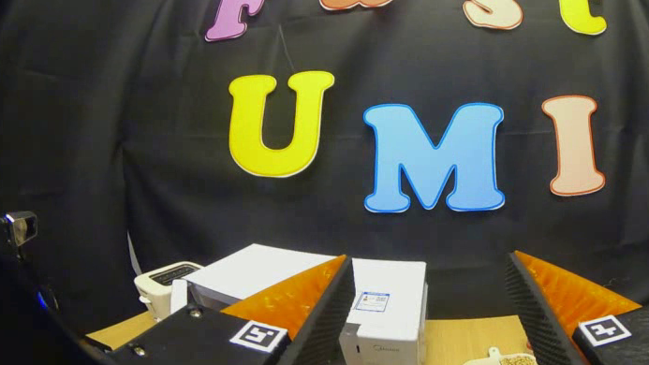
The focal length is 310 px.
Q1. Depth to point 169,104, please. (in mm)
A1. 864 mm.

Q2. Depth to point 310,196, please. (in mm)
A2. 773 mm.

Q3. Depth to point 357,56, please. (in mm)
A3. 710 mm.

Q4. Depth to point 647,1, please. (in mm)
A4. 338 mm.

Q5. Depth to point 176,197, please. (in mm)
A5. 867 mm.

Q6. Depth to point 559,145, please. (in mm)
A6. 581 mm.

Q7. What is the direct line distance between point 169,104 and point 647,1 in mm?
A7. 1646 mm.

